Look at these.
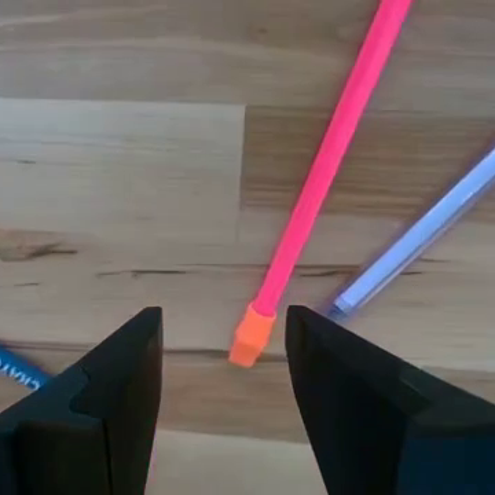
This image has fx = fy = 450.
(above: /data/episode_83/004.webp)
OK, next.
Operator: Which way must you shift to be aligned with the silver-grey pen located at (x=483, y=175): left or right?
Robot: right
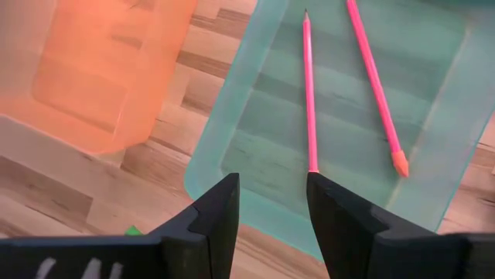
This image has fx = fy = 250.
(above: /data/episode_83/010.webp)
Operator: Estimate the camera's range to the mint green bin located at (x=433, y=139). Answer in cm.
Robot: 24cm
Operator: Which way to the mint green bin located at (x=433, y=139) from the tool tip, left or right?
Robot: right
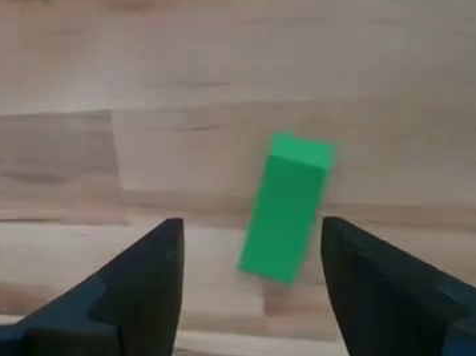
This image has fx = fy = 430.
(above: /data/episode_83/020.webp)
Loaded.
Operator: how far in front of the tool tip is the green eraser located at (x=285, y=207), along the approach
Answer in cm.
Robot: 3cm
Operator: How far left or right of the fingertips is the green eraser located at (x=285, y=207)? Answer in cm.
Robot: 1cm to the right
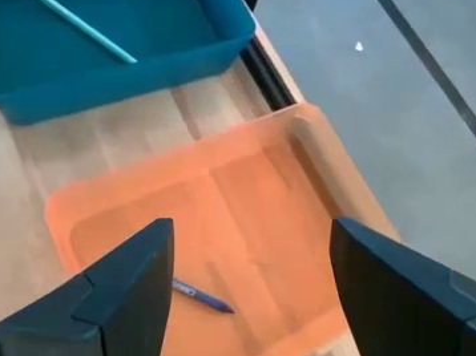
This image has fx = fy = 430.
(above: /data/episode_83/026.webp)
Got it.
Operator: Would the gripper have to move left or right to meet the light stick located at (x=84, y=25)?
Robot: left
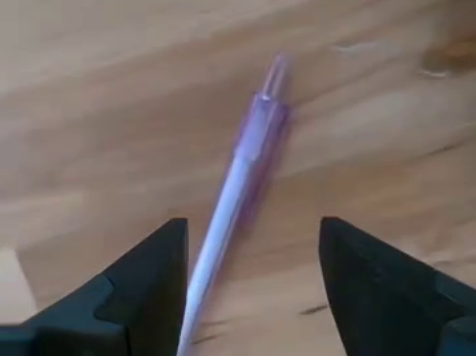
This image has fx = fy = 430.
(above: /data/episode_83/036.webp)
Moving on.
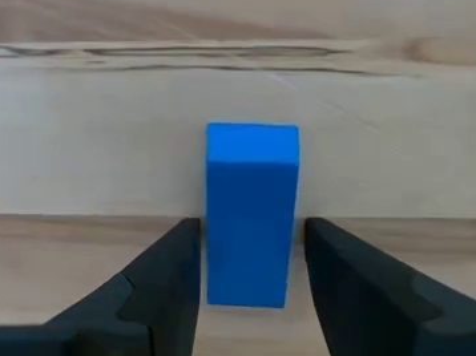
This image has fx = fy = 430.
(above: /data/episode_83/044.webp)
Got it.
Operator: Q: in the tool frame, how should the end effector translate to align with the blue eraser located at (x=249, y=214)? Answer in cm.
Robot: 0cm to the left, then 1cm up
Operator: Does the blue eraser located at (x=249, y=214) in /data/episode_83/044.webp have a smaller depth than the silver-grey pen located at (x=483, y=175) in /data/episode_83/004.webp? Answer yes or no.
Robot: yes
